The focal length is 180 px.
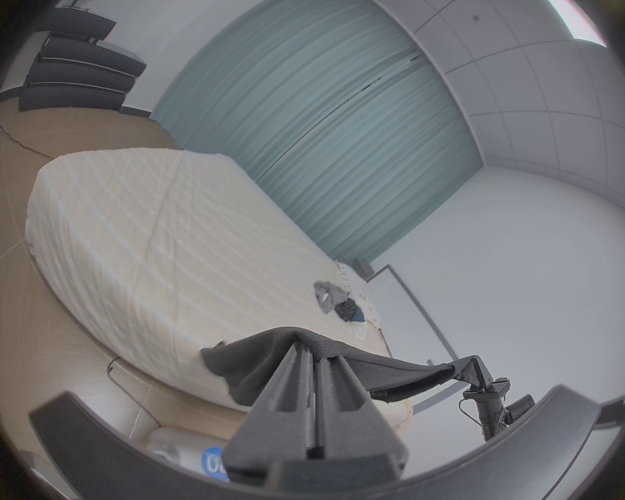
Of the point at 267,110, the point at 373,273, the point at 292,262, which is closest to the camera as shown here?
the point at 292,262

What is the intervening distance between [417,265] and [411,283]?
0.719ft

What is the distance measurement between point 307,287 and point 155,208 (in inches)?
31.17

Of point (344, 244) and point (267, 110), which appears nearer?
point (267, 110)

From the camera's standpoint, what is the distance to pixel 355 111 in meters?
1.512

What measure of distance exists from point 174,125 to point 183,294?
2180mm

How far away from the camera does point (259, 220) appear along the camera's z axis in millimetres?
1042

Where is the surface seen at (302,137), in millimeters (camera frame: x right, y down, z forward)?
(-108, -1131, 1609)

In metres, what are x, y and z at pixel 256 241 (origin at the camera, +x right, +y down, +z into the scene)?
(-0.276, -0.043, 0.848)

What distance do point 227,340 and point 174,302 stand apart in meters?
0.157

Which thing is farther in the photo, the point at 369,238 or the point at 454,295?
the point at 369,238

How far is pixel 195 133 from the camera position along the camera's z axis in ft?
4.871

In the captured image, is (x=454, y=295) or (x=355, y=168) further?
(x=355, y=168)

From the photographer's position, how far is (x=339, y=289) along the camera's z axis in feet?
3.388

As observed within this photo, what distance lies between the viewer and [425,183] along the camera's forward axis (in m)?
1.876

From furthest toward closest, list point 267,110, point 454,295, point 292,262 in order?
point 267,110, point 454,295, point 292,262

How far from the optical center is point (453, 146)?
166.8 centimetres

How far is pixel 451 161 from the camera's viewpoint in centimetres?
175.7

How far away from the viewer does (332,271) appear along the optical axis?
5.216ft

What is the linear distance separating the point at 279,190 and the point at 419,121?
1794 mm

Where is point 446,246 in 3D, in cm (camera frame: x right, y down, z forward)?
(138.6, -4.4, 157.1)

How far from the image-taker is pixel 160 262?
0.364 m

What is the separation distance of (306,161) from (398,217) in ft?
4.238
